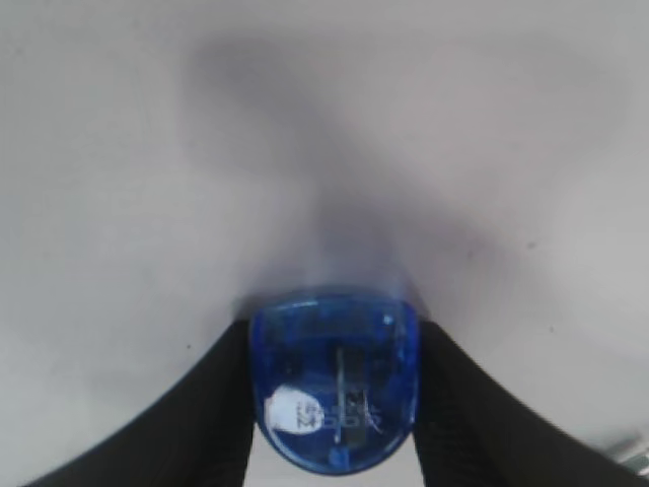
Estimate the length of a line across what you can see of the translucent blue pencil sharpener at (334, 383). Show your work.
True span ~ 3.4 cm
Edges: (254, 383), (418, 383)
Span in pixels = 418 - 254 = 164 px
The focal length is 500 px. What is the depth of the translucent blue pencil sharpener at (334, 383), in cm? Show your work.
Depth = focal length * true span / span in pixels = 500 * 3.4 / 164 = 10.4 cm
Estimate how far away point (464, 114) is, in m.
0.099
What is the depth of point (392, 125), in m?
0.100
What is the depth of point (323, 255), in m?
0.110
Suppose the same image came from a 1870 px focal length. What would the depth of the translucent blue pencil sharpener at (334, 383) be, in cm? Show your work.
Depth = focal length * true span / span in pixels = 1870 * 3.4 / 164 = 38.8 cm
